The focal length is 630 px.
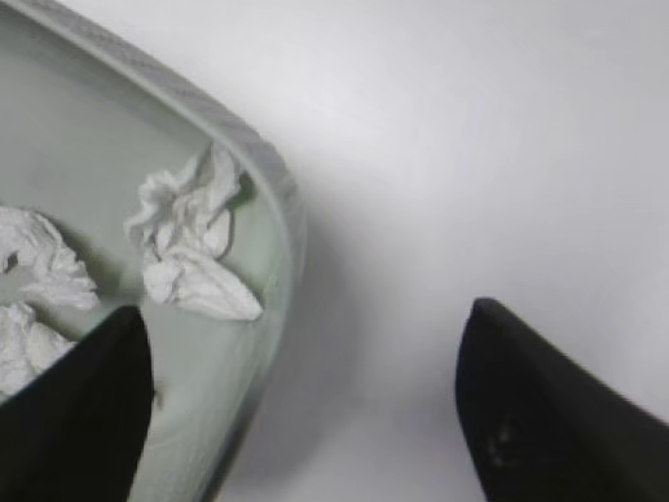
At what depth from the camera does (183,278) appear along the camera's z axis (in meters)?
0.229

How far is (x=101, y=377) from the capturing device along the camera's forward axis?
94 mm

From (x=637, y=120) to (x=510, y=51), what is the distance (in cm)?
4.9

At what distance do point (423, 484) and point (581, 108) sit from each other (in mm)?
146

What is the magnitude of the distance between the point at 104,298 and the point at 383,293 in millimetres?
105

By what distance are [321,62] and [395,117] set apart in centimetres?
3.5

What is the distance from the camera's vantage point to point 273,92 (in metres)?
0.237

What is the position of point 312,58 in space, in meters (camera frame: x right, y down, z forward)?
(-0.008, -0.072, 0.236)

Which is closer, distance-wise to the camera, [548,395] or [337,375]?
[548,395]

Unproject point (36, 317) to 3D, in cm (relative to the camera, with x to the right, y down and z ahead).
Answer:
(-11.4, 2.5, 24.2)

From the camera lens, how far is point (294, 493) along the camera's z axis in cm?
24.7

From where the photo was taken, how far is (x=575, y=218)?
0.742ft

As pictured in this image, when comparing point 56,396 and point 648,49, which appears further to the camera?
point 648,49

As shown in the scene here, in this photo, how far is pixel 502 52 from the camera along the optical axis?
22.6cm

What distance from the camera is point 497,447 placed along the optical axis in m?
0.104

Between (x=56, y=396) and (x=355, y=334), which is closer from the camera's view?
(x=56, y=396)

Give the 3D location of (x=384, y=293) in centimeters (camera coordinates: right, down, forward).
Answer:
(1.9, 1.6, 23.8)

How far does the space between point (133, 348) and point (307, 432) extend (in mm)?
147

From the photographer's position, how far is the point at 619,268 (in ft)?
0.740

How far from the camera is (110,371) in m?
0.097
